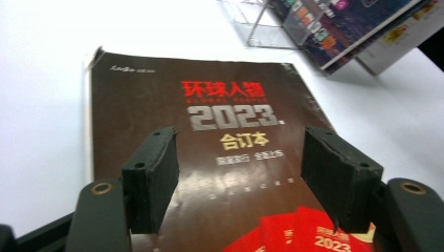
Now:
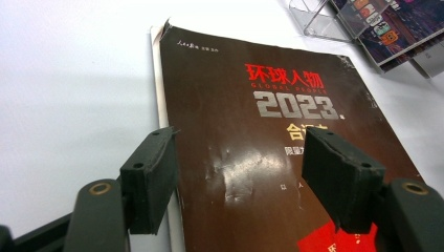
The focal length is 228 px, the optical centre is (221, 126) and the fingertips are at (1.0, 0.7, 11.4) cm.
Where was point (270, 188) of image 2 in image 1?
[199, 199]
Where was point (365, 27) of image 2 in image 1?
[308, 35]
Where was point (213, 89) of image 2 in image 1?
[145, 109]
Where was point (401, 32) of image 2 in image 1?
[337, 36]
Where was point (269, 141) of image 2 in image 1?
[201, 153]
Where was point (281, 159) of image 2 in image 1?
[212, 169]
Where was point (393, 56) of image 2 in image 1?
[333, 59]
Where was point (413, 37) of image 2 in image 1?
[347, 41]
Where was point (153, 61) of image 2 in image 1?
[84, 88]
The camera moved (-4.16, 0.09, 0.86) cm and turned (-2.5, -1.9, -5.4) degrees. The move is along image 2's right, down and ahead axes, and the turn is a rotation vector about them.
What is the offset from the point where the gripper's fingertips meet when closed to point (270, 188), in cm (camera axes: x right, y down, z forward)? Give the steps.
In image 1: (199, 199)
Lens distortion: small
Corrected for the turn = (199, 199) rotated by (2.5, 1.9, 5.4) degrees = (201, 186)
Shift in x = 201 - 270 = -69 px
Pixels from centre = 201 - 221 = -20 px
Depth = (focal length · move right - pixels from centre · move ahead) / shift = (228 · (-4.16) - (-20) · 0.86) / (-69) = (-948.48 - (-17.2)) / (-69) = -931.28 / (-69) = 13.5 cm
Right of the camera = (x - centre x) · depth / focal length = (270 - 221) · 13.5 / 228 = 2.9 cm
Down from the camera = (y - centre y) · depth / focal length = (188 - 126) · 13.5 / 228 = 3.7 cm
Offset = (right, down, depth) - fingertips = (2.9, 3.7, 13.5) - (1.0, 0.7, 11.4) = (1.9, 3.0, 2.1) cm
If I closed now, would that point be between the fingertips? no
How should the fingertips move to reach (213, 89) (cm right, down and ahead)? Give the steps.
In image 1: (145, 109)
Lens distortion: small
Corrected for the turn = (145, 109) rotated by (2.5, 1.9, 5.4) degrees = (155, 92)
Shift in x = 155 - 213 = -58 px
Pixels from centre = 155 - 221 = -66 px
Depth = (focal length · move right - pixels from centre · move ahead) / shift = (228 · (-4.16) - (-66) · 0.86) / (-58) = (-948.48 - (-56.76)) / (-58) = -891.72 / (-58) = 15.4 cm
Right of the camera = (x - centre x) · depth / focal length = (213 - 221) · 15.4 / 228 = -0.5 cm
Down from the camera = (y - centre y) · depth / focal length = (89 - 126) · 15.4 / 228 = -2.5 cm
Offset = (right, down, depth) - fingertips = (-0.5, -2.5, 15.4) - (1.0, 0.7, 11.4) = (-1.5, -3.2, 4.0) cm
If I closed now, would that point be between the fingertips? no
